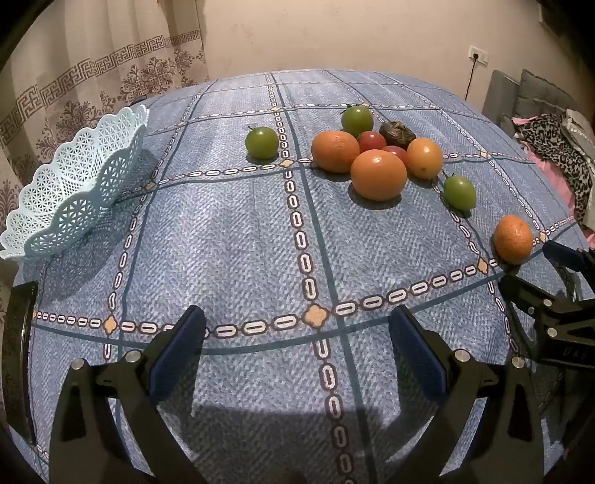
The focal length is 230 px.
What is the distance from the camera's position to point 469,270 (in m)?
0.123

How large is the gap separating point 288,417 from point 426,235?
0.140 meters

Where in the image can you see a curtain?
(93, 67)

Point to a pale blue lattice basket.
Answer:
(70, 186)

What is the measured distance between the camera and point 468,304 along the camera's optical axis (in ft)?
0.361

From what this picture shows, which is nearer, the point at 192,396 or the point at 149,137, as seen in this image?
the point at 192,396

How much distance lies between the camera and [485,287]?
0.115 metres

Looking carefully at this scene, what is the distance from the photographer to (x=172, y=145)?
21.5cm

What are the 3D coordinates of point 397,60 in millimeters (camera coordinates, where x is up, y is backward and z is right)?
(946, -799, 526)

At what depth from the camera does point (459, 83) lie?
2.746 ft

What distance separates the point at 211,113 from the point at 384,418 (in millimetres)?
350

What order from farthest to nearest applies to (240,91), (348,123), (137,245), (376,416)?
1. (240,91)
2. (348,123)
3. (137,245)
4. (376,416)

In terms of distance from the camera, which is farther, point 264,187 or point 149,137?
point 149,137

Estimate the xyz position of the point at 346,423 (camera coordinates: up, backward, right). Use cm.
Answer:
(-8.3, -8.1, 2.4)

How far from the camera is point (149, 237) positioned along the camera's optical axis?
0.459 feet

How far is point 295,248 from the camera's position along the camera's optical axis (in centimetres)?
13.7

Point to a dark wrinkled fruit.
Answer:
(397,133)

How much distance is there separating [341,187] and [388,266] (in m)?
0.072

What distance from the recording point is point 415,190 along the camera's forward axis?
0.545ft

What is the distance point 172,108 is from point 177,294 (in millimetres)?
328
